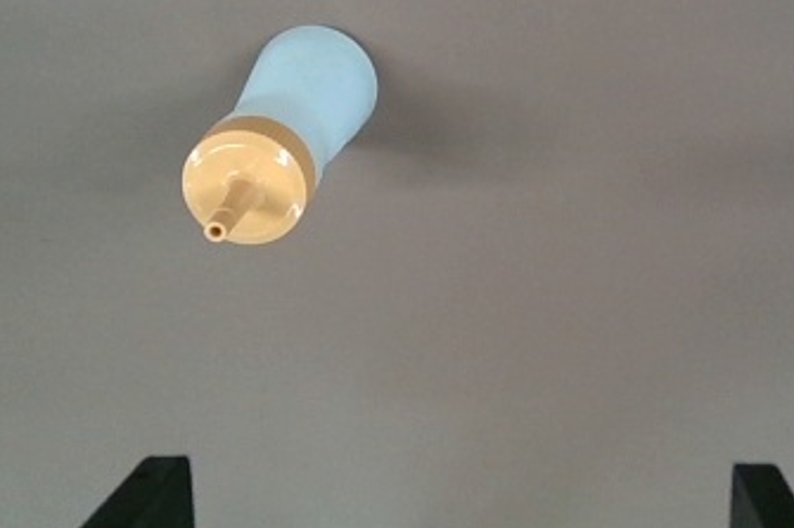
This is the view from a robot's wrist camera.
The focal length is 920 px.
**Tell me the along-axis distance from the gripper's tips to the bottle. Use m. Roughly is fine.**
0.23

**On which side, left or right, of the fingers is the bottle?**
left

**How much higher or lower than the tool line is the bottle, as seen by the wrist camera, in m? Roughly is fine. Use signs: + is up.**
+0.02

